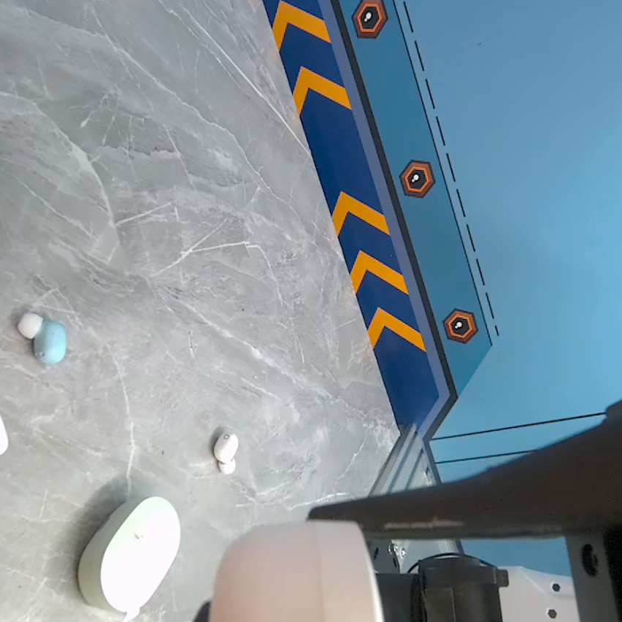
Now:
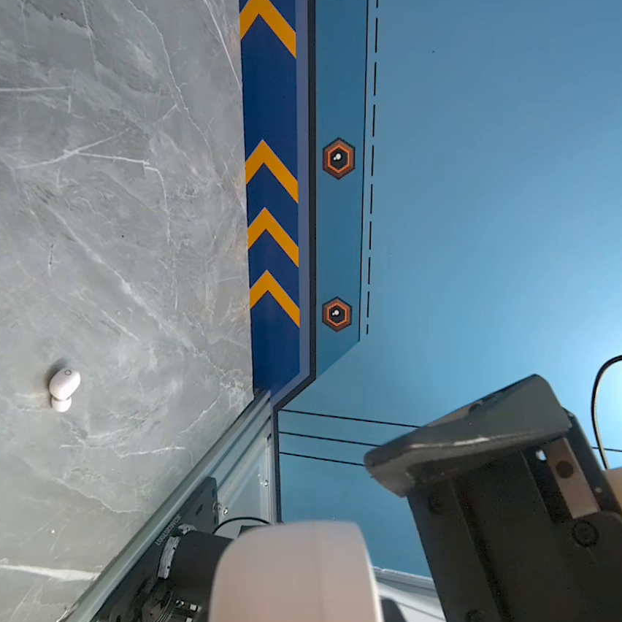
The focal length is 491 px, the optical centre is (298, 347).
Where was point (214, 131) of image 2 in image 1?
[296, 198]
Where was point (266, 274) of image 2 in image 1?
[379, 311]
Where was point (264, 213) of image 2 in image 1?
[361, 255]
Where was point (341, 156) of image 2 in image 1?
[418, 176]
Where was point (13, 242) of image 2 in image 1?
[160, 337]
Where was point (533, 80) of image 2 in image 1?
[594, 22]
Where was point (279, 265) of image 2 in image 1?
[389, 298]
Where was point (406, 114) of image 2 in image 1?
[470, 111]
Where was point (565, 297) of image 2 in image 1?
out of view
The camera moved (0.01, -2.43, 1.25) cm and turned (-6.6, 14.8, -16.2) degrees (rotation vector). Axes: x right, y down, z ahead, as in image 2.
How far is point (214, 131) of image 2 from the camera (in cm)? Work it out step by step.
In image 1: (296, 198)
Lens distortion: small, but non-square pixels can throw off triangulation
Estimated depth ≈ 52.4 cm
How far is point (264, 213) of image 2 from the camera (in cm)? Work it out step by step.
In image 1: (361, 255)
Lens distortion: small, but non-square pixels can throw off triangulation
Estimated depth ≈ 69.0 cm
